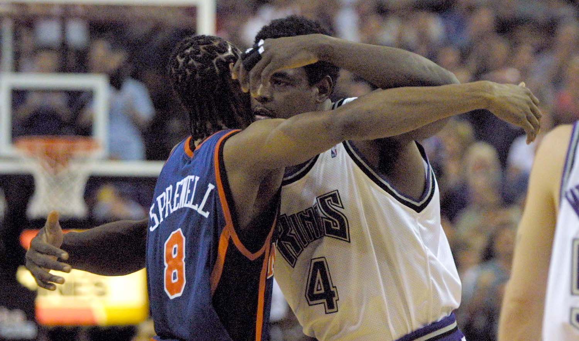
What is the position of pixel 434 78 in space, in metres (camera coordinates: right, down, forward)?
(0.55, -0.35, 5.98)

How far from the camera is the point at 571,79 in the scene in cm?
1923

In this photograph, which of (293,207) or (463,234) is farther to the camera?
(463,234)

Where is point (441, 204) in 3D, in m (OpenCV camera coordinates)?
(1.76, 0.39, 18.31)

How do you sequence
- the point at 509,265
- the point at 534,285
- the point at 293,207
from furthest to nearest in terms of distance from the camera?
the point at 509,265
the point at 293,207
the point at 534,285

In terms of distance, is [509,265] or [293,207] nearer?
[293,207]

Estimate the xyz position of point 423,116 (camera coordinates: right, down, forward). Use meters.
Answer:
(0.47, -0.19, 5.48)

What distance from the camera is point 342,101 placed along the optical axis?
6.79 m

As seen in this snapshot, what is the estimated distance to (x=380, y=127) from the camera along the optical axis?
548cm

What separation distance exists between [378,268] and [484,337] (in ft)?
32.1

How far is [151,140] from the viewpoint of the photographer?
1769cm

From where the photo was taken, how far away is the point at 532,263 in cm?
547

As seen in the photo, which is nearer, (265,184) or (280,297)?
(265,184)

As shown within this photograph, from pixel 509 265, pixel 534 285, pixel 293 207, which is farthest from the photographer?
pixel 509 265

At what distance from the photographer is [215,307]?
5.86 meters

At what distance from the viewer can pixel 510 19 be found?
23266mm

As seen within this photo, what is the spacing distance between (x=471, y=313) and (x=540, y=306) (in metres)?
10.7

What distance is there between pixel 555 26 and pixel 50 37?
880cm

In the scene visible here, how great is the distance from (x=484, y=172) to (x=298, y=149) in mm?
13194

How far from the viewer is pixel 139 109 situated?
1769cm

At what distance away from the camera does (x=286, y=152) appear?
5496 mm

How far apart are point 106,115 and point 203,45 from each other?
1145 centimetres

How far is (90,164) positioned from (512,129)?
538 cm
